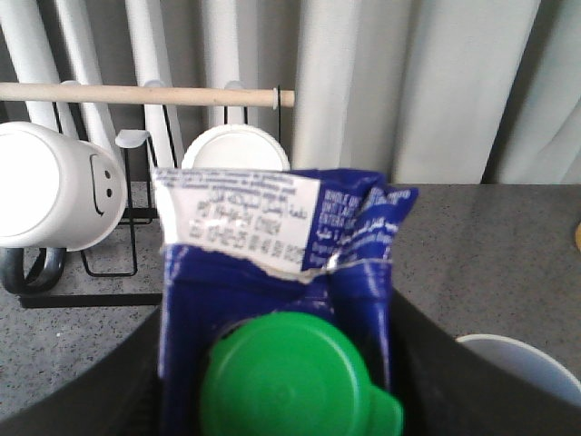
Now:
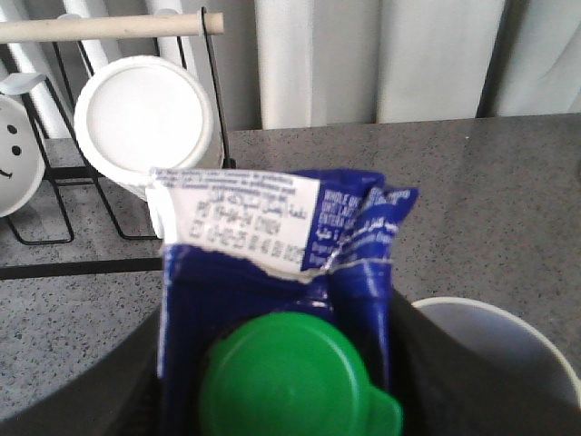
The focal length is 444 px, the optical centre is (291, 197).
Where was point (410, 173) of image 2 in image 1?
[427, 230]
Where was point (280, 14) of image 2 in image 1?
[320, 87]
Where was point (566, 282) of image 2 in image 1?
[568, 332]
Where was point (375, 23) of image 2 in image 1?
[397, 98]
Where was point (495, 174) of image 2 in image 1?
[501, 235]
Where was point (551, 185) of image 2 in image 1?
[550, 247]
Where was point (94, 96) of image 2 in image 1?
[201, 155]
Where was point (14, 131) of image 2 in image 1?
[109, 176]
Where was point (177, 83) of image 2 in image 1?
[264, 147]
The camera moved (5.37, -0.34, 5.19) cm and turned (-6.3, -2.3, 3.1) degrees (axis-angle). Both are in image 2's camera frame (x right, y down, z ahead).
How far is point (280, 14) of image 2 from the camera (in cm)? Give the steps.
Same point in image 1: (320, 87)
Lens distortion: small
Corrected for the turn = (320, 87) rotated by (6.3, 2.3, -3.1) degrees = (332, 31)
Parallax in x = 332 − 280 = 52 px
Pixels from centre = 332 − 291 = 41 px
Depth = (focal length × move right − pixels from centre × move ahead) / parallax = (444 × 5.37 − 41 × 5.19) / 52 = (2384.28 − 212.79) / 52 = 2171.49 / 52 = 41.8 cm
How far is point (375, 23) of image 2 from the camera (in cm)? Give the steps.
Same point in image 1: (397, 98)
Lens distortion: small
Corrected for the turn = (397, 98) rotated by (6.3, 2.3, -3.1) degrees = (413, 38)
Parallax in x = 413 − 375 = 38 px
Pixels from centre = 413 − 291 = 122 px
Depth = (focal length × move right − pixels from centre × move ahead) / parallax = (444 × 5.37 − 122 × 5.19) / 38 = (2384.28 − 633.18) / 38 = 1751.1 / 38 = 46.1 cm
